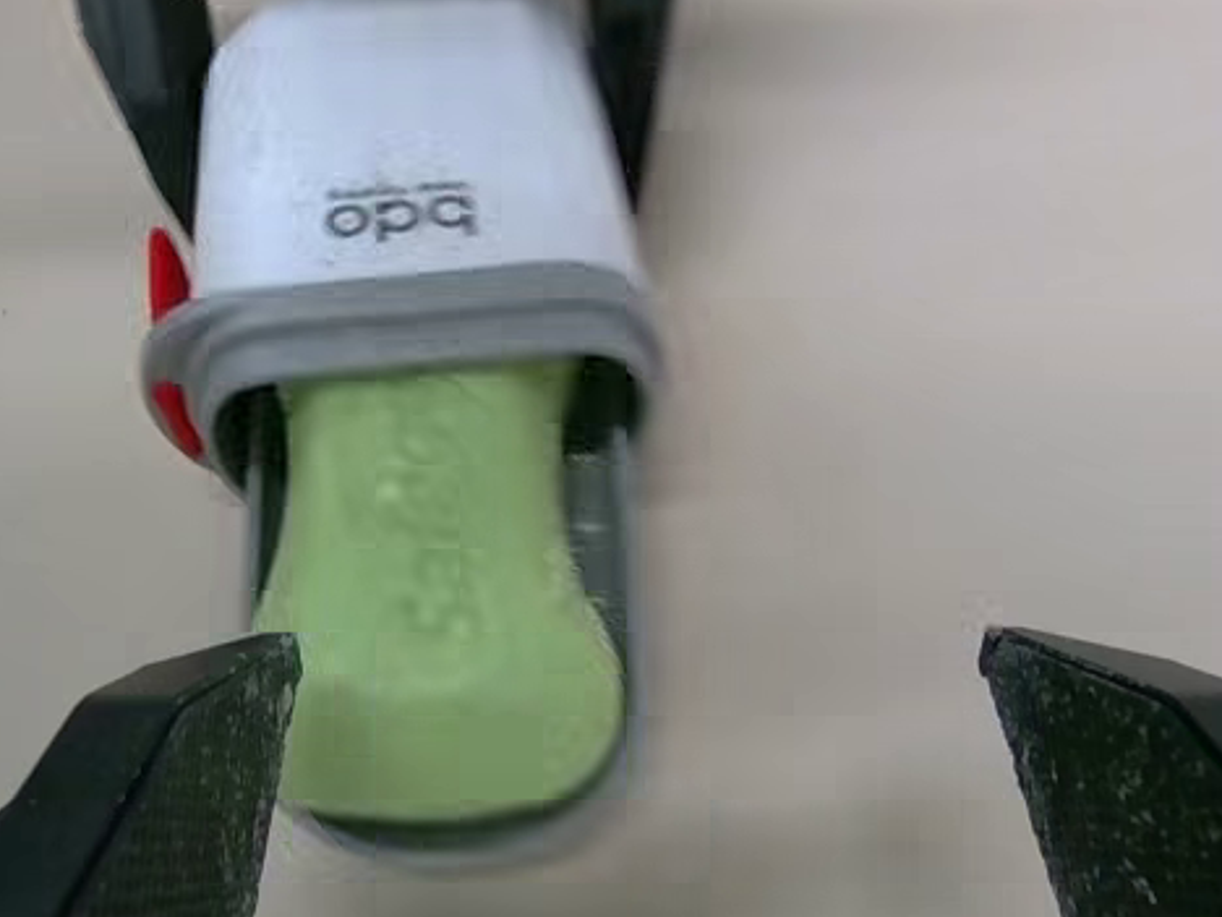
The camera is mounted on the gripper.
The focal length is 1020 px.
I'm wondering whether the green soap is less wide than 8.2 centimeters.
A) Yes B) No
A
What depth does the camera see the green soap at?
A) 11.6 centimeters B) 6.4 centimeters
A
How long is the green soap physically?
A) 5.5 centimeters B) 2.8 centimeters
A
